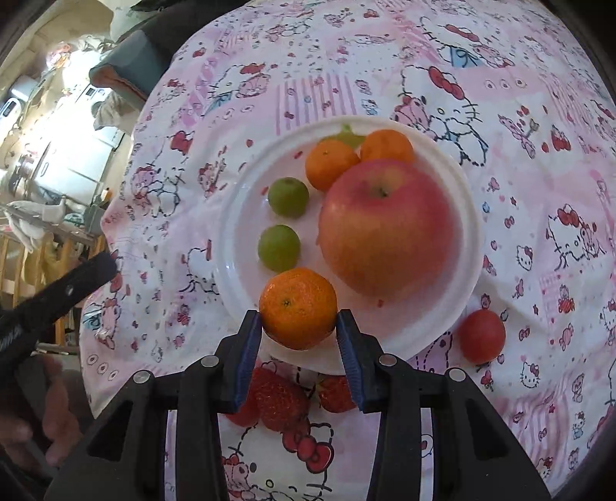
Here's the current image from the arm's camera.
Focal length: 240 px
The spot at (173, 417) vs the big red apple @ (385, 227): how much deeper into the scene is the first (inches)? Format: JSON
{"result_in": 2.4}
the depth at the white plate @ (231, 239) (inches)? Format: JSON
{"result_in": 7.4}
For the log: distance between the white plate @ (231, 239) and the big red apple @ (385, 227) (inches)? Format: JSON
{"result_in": 5.1}
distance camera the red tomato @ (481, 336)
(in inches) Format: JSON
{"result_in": 4.0}
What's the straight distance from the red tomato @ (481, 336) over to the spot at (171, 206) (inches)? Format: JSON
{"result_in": 12.3}
